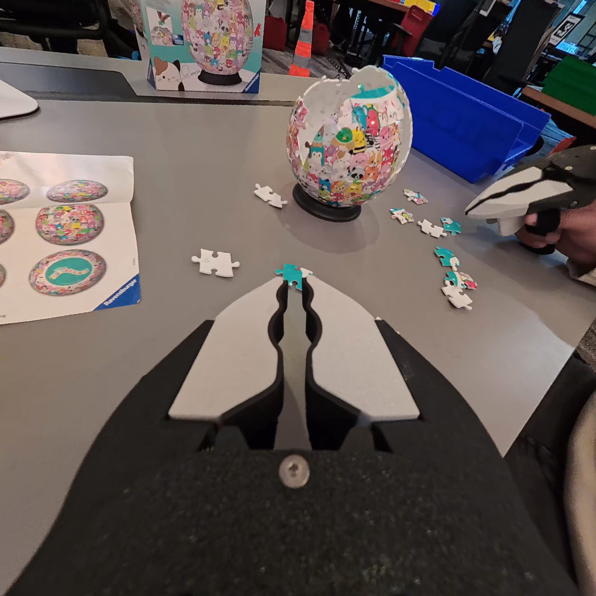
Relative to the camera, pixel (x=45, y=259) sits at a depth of 7 inches.
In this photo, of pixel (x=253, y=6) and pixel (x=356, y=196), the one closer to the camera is pixel (x=356, y=196).
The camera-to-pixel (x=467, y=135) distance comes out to 17 inches.
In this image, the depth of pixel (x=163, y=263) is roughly 8 inches.
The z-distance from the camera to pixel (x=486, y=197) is 12 inches.
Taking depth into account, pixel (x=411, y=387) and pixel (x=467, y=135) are 21 inches apart.
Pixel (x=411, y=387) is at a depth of 3 inches.
